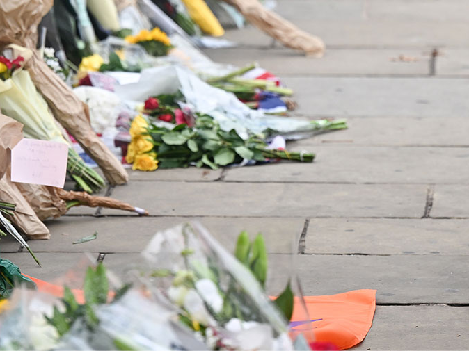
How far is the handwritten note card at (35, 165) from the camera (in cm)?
726.6
